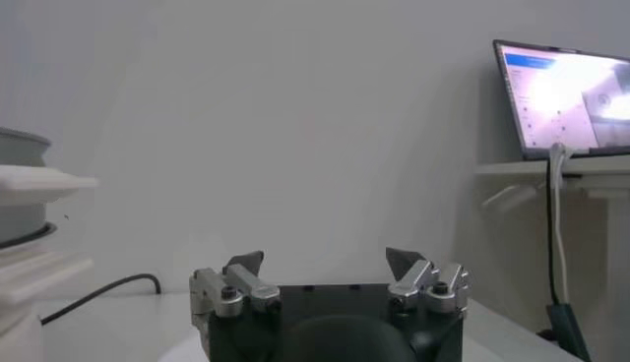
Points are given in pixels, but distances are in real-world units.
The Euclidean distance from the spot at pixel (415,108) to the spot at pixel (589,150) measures 29.0 centimetres.
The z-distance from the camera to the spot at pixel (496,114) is 69.5 centimetres.
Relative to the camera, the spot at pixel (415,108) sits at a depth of 65.4 centimetres.
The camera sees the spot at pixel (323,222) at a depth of 61.1 centimetres.
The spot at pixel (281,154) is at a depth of 59.2 centimetres.
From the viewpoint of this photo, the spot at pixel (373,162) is 63.4 centimetres away.
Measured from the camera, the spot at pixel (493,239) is 68.5 centimetres away.
